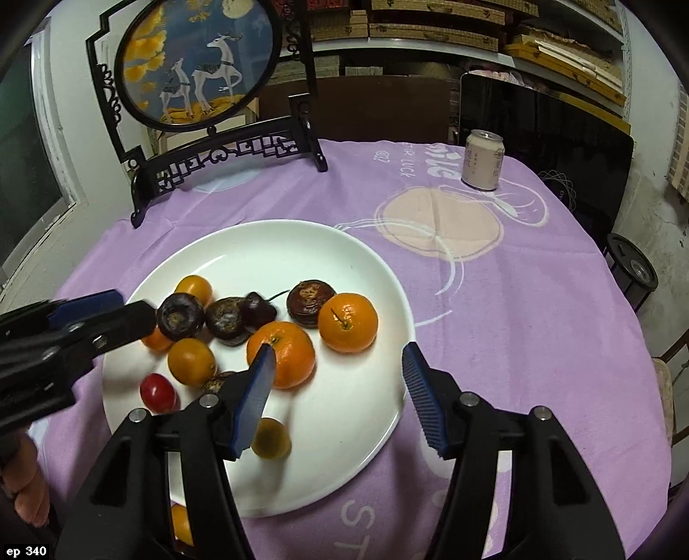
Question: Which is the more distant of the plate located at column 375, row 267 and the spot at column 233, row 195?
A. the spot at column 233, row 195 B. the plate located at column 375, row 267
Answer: A. the spot at column 233, row 195

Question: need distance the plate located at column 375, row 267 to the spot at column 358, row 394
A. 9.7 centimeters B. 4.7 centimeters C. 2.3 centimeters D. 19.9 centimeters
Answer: A. 9.7 centimeters

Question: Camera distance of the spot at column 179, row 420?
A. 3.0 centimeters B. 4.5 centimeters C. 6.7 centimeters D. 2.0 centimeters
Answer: C. 6.7 centimeters

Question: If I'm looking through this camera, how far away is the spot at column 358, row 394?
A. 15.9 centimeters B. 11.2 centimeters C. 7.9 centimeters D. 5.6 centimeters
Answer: A. 15.9 centimeters

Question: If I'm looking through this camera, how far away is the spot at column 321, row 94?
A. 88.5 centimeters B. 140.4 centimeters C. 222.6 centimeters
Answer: A. 88.5 centimeters

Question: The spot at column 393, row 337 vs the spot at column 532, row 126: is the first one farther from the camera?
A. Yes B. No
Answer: B. No

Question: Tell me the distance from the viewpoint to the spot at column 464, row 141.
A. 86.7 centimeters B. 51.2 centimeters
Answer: A. 86.7 centimeters

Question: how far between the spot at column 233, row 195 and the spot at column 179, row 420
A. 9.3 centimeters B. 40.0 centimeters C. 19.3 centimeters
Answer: B. 40.0 centimeters

